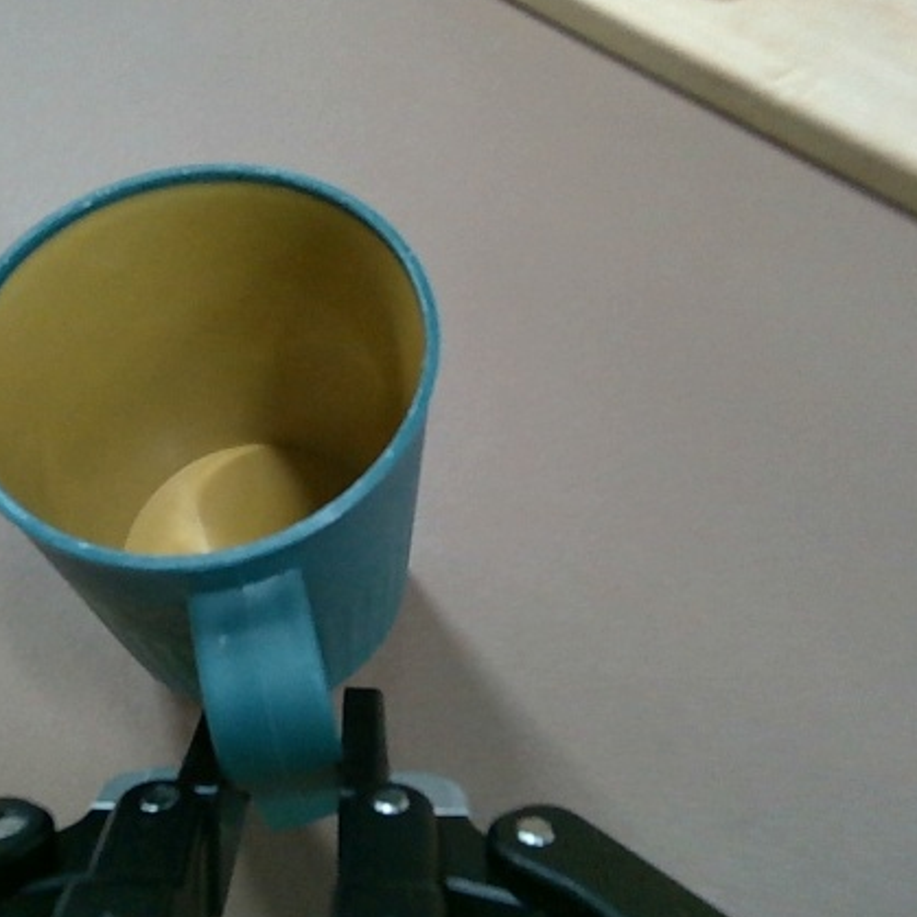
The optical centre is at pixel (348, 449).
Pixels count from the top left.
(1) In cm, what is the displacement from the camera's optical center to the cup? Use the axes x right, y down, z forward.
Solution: [-3.8, -1.7, 20.0]
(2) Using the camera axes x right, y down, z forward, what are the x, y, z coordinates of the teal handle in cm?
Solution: [-1.2, 3.2, 11.9]
